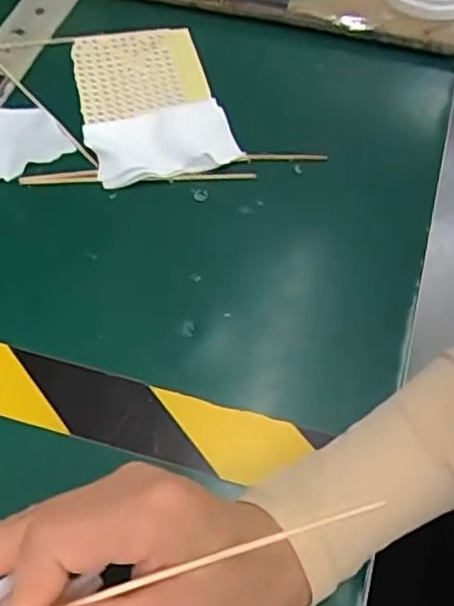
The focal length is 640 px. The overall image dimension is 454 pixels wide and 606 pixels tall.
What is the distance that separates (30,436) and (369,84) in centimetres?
37.1

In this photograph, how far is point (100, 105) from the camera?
0.460 meters

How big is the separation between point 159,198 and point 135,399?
143 mm

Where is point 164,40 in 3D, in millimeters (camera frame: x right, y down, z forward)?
(-47, -195, 502)

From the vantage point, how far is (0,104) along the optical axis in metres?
0.467

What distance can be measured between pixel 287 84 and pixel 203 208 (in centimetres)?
17.2

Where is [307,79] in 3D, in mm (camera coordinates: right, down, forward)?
(63, -173, 517)

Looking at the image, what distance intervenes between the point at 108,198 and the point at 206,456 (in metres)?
0.184

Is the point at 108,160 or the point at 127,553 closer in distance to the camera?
the point at 127,553

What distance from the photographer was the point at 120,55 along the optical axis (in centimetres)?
49.4

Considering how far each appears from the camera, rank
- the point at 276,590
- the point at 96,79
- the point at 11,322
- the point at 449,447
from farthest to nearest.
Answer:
the point at 96,79 → the point at 11,322 → the point at 449,447 → the point at 276,590

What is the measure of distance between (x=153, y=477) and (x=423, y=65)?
1.352 feet

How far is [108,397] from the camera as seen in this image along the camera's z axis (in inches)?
12.88

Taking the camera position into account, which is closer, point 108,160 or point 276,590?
point 276,590

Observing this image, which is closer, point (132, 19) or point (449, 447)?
point (449, 447)

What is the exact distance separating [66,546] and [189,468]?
0.123 meters

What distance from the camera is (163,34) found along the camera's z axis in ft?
1.658

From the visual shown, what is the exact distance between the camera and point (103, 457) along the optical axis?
311 millimetres

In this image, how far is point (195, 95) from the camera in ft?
1.515

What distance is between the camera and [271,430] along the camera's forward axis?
1.047 feet

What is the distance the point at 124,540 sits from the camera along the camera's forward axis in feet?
0.637

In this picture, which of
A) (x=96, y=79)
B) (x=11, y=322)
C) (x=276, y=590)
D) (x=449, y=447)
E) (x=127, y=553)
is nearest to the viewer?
(x=127, y=553)

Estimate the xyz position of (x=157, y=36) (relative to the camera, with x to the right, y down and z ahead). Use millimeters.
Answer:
(-53, -200, 506)
